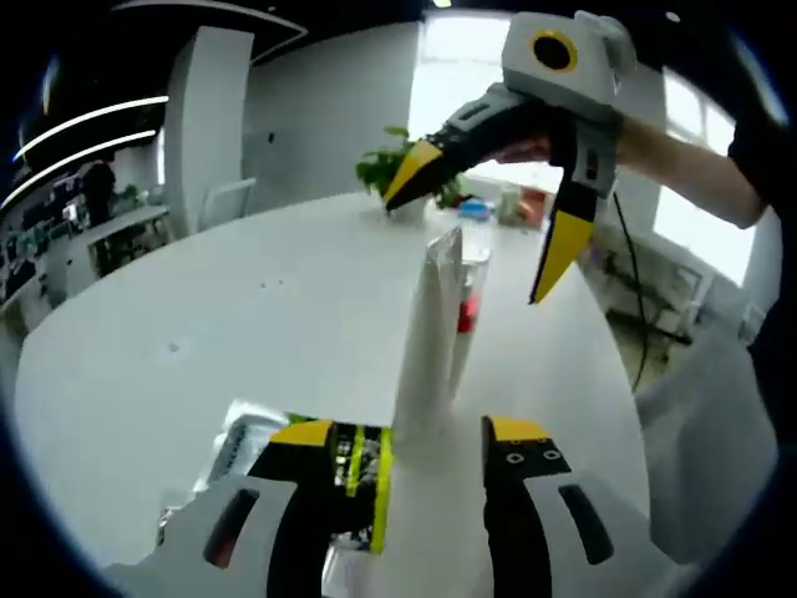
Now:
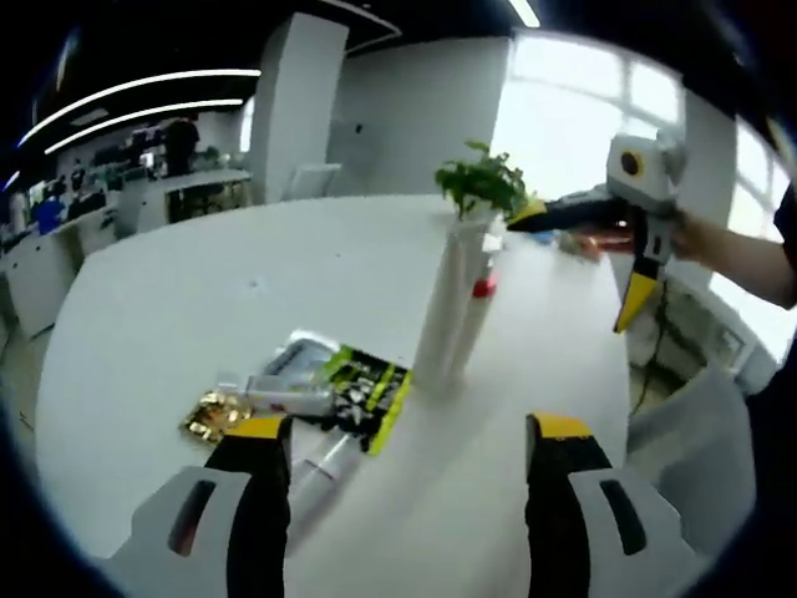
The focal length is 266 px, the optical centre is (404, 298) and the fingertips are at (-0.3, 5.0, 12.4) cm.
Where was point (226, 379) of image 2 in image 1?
[172, 501]
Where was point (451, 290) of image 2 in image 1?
[432, 325]
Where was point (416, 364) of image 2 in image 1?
[396, 417]
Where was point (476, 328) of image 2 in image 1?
[462, 360]
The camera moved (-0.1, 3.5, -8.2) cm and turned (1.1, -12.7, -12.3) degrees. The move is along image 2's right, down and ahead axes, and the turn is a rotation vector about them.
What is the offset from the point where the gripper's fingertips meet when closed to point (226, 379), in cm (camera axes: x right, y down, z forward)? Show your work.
In image 1: (172, 501)
Lens distortion: too large to triangulate
Estimated depth: about 20.8 cm
Right of the camera: about -17.5 cm
Down from the camera: about 7.9 cm
From the fingertips = (right, down, depth) - fingertips = (-17.5, 7.9, 20.8) - (-0.3, 5.0, 12.4) = (-17.2, 2.9, 8.4) cm
Between the fingers? no
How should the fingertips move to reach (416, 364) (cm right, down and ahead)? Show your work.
In image 1: (396, 417)
Lens distortion: too large to triangulate
Estimated depth: about 23.9 cm
Right of the camera: about 1.1 cm
Down from the camera: about 6.1 cm
From the fingertips = (right, down, depth) - fingertips = (1.1, 6.1, 23.9) - (-0.3, 5.0, 12.4) = (1.4, 1.1, 11.5) cm
Between the fingers? no
